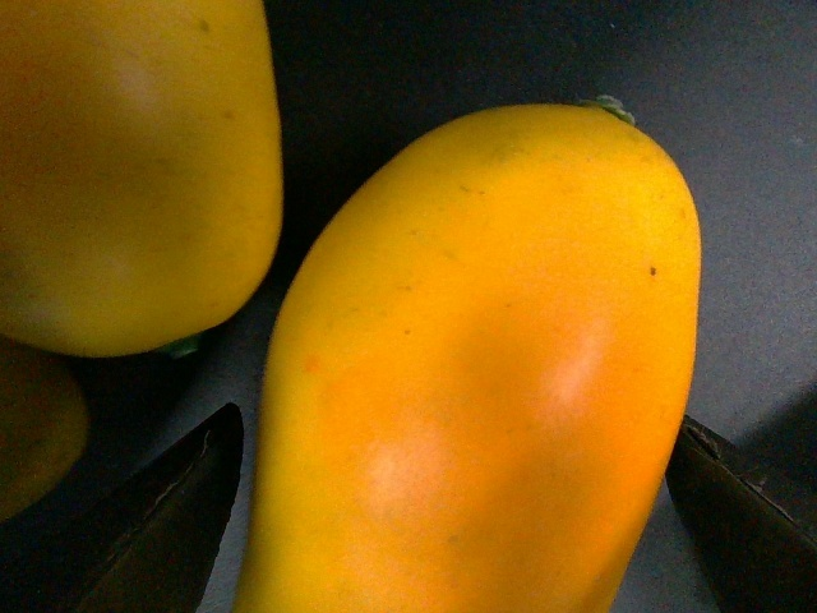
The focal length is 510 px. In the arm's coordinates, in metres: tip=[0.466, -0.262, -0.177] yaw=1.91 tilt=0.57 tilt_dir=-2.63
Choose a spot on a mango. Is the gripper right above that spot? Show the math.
Mango: pixel (485, 370)
Spot straight below the gripper: (449, 426)
Gap right in the picture: about 0.005 m
Gap up in the picture: about 0.014 m
Picture right, in the arm's axes = (cos(yaw), sin(yaw)) = (cos(1.91), sin(1.91)) = (-0.333, 0.943)
Picture up, in the arm's axes = (-sin(yaw), cos(yaw)) = (-0.943, -0.333)
Move = gap right * picture right + gap up * picture up = 0.005 * (-0.333, 0.943) + 0.014 * (-0.943, -0.333) = (-0.015, 0.000) m
Target = tip + move = (0.466, -0.262) + (-0.015, 0.000) = (0.451, -0.262) m
Distance to move = sqrt((-0.015)^2 + 0.000^2) = 0.015 m
Lined up (within 0.02 m)? 0.015 < 0.02, so yes
